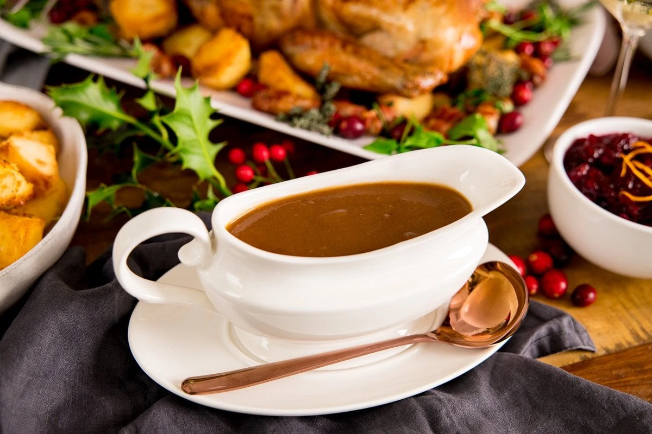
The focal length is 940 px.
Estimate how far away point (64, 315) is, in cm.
48.6
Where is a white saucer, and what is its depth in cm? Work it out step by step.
Location: (290, 395)
Opposite edges: (131, 346), (491, 354)
Span in pixels = √((491 − 131)² + (354 − 346)²) = 360 px
Physical span ≈ 17.7 cm
Depth = focal length × physical span / span in pixels = 940 × 17.7 / 360 = 46.2 cm
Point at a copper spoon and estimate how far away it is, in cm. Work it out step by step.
Location: (460, 329)
Opposite edges: (183, 391), (525, 297)
Span in pixels = √((525 − 183)² + (391 − 297)²) = 355 px
Physical span ≈ 18.1 cm
Depth = focal length × physical span / span in pixels = 940 × 18.1 / 355 = 47.9 cm
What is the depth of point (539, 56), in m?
0.724
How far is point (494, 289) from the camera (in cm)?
49.8
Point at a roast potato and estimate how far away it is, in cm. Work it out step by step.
Location: (222, 59)
Opposite edges: (200, 82), (244, 38)
Span in pixels = √((244 − 200)² + (82 − 38)²) = 62 px
Physical span ≈ 4.5 cm
Depth = focal length × physical span / span in pixels = 940 × 4.5 / 62 = 68.2 cm
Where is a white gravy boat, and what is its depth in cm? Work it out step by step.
Location: (331, 278)
Opposite edges: (129, 291), (520, 187)
Span in pixels = √((520 − 129)² + (291 − 187)²) = 405 px
Physical span ≈ 19.4 cm
Depth = focal length × physical span / span in pixels = 940 × 19.4 / 405 = 45.0 cm
